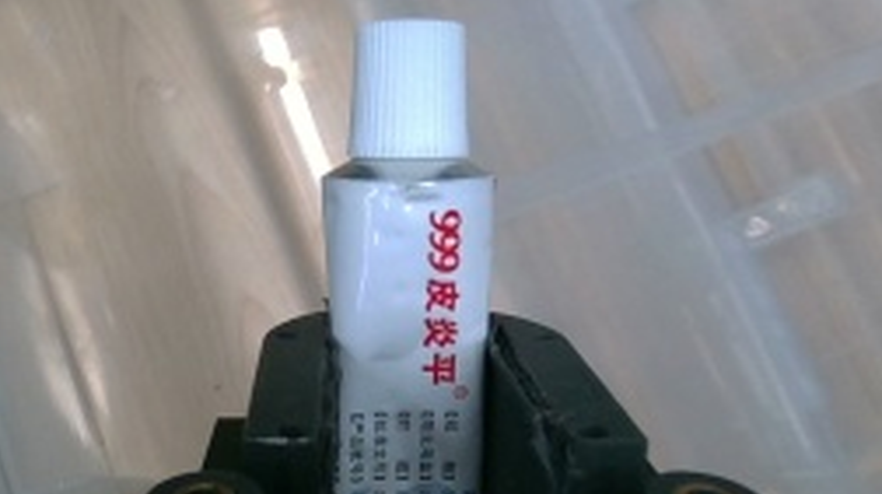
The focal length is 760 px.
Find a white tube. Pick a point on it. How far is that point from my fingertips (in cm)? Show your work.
Where the fingertips would meet: pixel (401, 373), depth ≈ 11.2 cm
White tube: pixel (407, 197), depth ≈ 9.1 cm
Forward = object depth - fingertip depth = 9.1 - 11.2 = -2.1 cm
Right of the fingertips ≈ -0.1 cm
Down from the fingertips ≈ -2.2 cm
Straight-line distance = √(forward² + right² + down²) = √((-2.1)² + (-0.1)² + (-2.2)²) = 3.0 cm
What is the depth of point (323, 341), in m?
0.098
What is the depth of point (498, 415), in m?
0.093
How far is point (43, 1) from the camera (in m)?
0.312
